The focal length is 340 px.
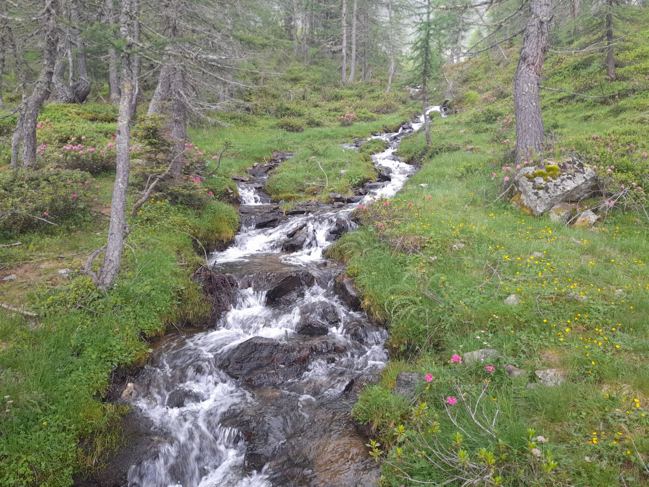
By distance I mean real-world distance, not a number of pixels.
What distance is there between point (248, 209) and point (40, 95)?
6.32 metres

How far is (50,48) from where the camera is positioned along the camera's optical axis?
334 inches

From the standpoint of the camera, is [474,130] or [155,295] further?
[474,130]

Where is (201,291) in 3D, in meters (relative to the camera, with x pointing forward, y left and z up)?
(7.35, 2.62, -1.02)

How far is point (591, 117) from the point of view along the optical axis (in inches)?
596

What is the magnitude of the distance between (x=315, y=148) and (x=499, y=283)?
14519mm

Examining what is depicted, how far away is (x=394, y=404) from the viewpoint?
4441 millimetres

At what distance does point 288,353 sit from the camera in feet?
19.8

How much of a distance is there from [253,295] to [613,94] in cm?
1874

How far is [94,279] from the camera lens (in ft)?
19.3

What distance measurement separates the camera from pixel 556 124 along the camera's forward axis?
15219mm

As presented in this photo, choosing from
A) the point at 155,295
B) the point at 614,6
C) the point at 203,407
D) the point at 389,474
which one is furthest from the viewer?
the point at 614,6

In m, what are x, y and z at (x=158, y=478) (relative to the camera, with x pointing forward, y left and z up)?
(4.25, 2.05, -2.90)

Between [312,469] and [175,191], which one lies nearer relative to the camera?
[312,469]

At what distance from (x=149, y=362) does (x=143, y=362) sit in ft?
0.38

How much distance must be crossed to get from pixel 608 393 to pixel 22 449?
6290 millimetres

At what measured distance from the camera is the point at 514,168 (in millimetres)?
10000

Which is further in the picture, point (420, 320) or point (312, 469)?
point (420, 320)

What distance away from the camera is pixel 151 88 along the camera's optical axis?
83.1 ft

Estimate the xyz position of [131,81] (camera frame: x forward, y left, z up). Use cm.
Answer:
(556, 312, 262)

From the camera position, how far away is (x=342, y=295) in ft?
25.2

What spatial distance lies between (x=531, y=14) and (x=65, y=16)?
43.6 ft

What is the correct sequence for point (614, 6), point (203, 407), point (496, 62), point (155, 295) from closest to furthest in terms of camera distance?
point (203, 407), point (155, 295), point (614, 6), point (496, 62)
